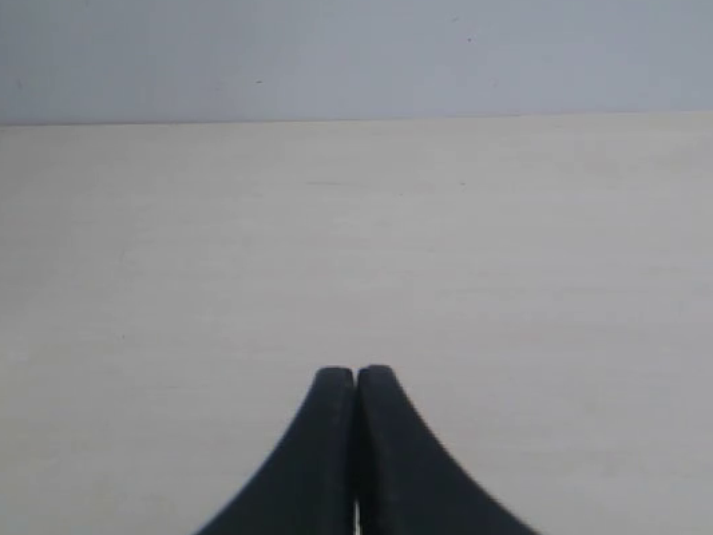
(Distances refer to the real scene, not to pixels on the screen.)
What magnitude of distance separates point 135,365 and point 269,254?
13.2 centimetres

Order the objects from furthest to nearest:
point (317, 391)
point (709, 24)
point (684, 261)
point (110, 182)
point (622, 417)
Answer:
point (709, 24)
point (110, 182)
point (684, 261)
point (622, 417)
point (317, 391)

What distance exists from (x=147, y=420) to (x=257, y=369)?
6.6 cm

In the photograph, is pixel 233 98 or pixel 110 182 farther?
pixel 233 98

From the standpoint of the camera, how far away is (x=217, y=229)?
51.7 centimetres

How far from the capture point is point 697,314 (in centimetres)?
42.1

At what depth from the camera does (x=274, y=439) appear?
13.69 inches

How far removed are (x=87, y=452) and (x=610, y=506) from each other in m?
0.257

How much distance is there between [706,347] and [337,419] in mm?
367

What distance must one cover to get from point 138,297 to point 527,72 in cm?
43.5

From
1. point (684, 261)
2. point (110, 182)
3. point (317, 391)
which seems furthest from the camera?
point (110, 182)

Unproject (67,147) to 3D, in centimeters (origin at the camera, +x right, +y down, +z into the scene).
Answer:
(-28.5, -11.8, 64.5)

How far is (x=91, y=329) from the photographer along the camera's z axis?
423mm

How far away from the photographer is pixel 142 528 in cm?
30.9

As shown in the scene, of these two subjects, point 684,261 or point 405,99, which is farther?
point 405,99

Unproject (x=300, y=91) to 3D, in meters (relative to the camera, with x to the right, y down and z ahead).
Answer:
(-0.057, -0.180, 0.664)

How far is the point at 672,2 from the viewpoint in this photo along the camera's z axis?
24.13 inches

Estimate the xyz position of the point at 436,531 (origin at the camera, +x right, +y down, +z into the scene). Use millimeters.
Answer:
(8, 27, 70)

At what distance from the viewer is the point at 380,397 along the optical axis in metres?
0.104

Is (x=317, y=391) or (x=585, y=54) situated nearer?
(x=317, y=391)

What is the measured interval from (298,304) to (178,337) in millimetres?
79

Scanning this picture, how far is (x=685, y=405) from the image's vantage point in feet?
1.183

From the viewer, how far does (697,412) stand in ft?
1.171
